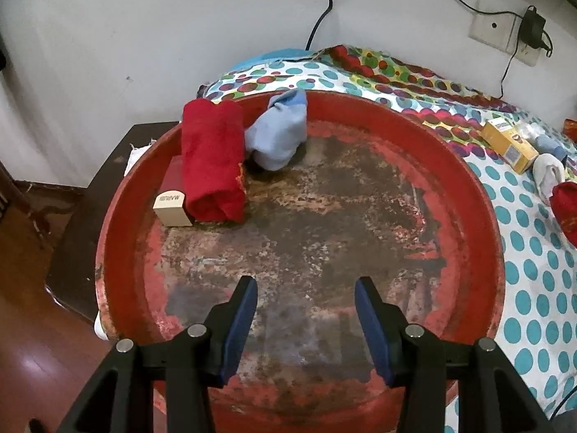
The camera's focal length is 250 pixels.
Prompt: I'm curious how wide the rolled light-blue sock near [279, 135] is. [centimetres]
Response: Approximately 4.6 centimetres.

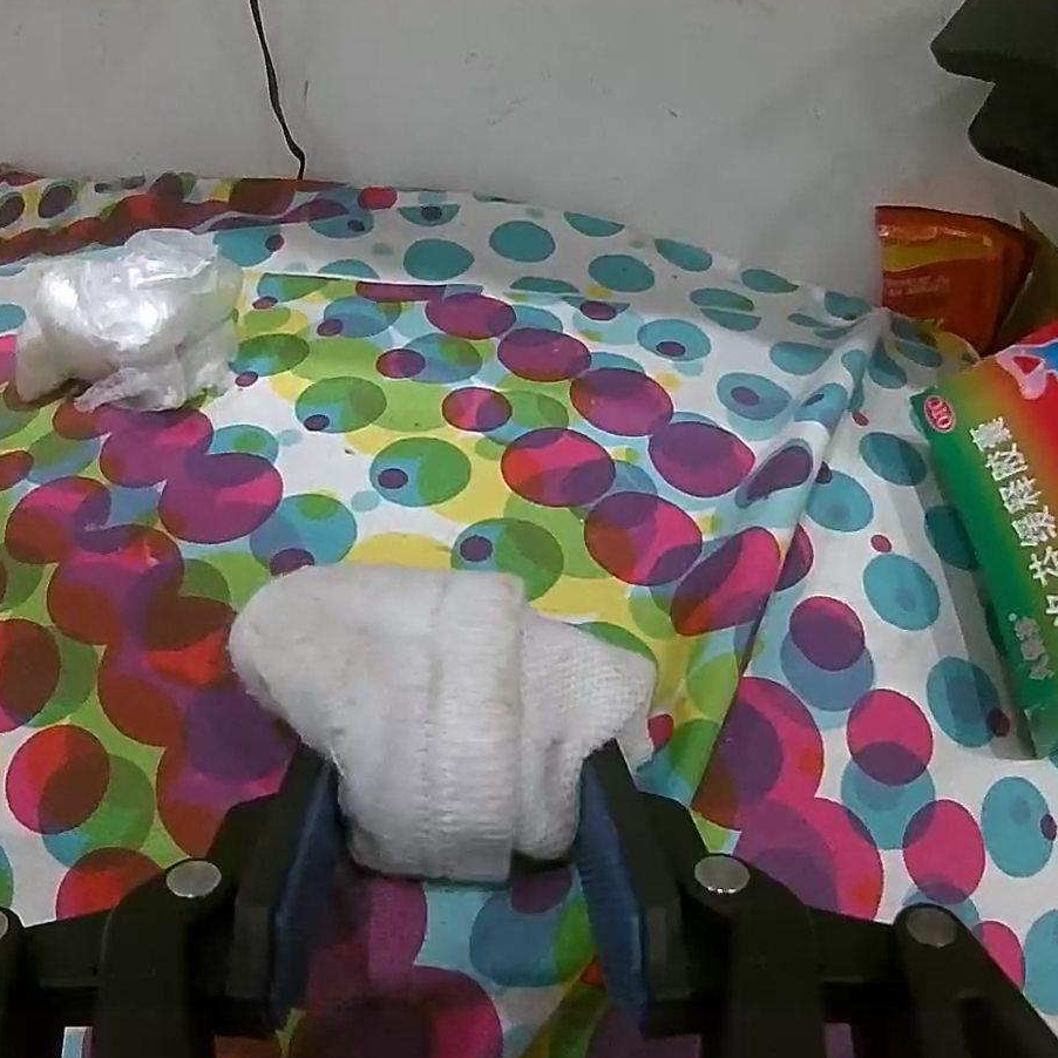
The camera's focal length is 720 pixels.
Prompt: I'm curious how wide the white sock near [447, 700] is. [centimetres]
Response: Approximately 6.0 centimetres.

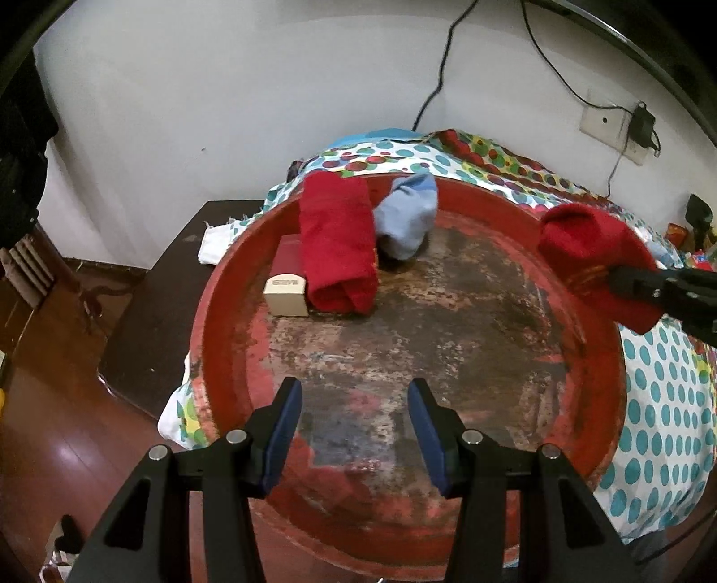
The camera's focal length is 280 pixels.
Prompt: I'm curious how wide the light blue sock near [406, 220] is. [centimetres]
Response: Approximately 4.7 centimetres.

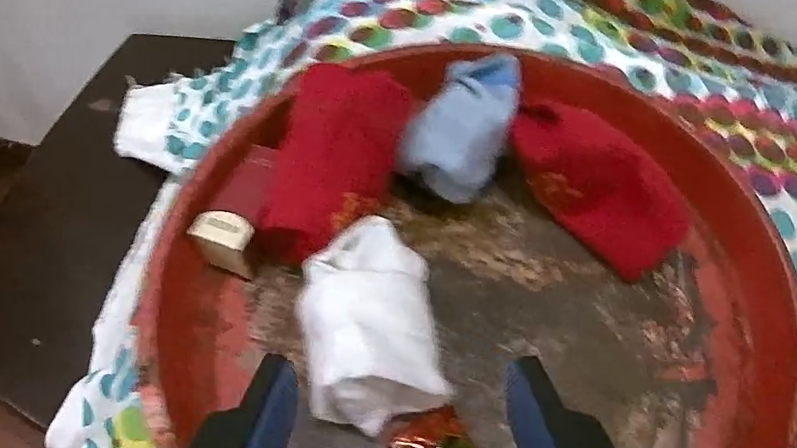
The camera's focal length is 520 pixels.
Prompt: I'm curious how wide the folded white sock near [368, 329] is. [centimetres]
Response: Approximately 5.3 centimetres.

